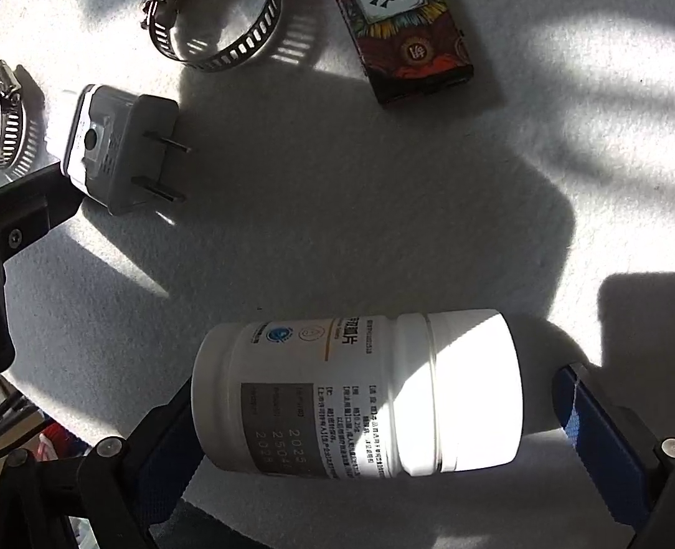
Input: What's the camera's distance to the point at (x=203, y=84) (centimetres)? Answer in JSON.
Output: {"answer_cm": 9.1}
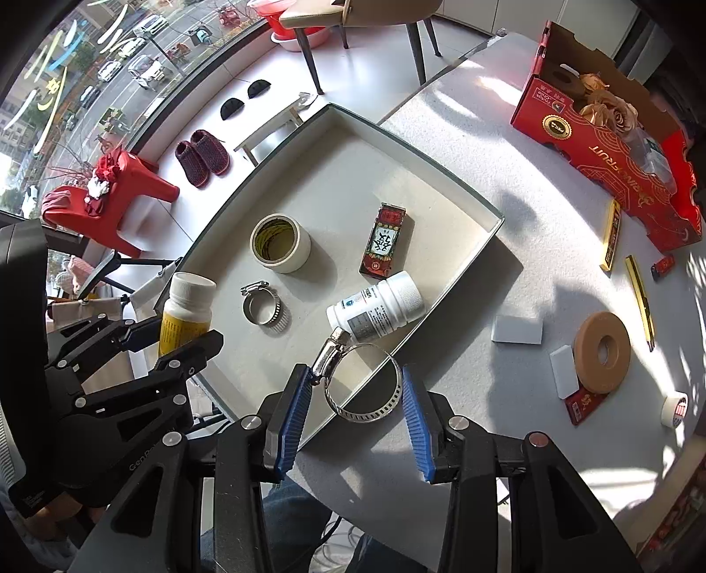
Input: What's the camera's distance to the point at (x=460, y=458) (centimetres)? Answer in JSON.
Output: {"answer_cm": 6.3}
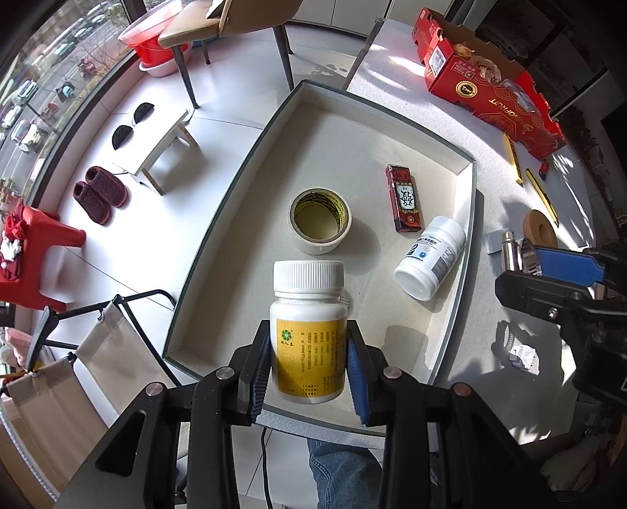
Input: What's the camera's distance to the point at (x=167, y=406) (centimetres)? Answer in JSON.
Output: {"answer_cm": 6.1}
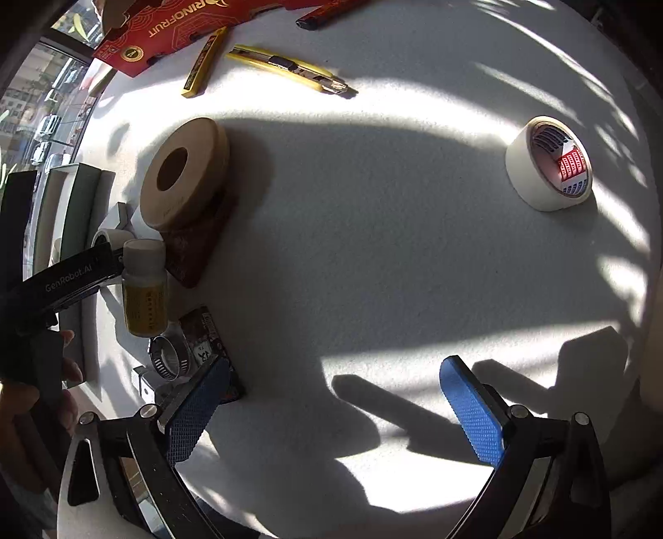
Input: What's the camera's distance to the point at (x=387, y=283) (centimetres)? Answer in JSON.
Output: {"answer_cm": 13.6}
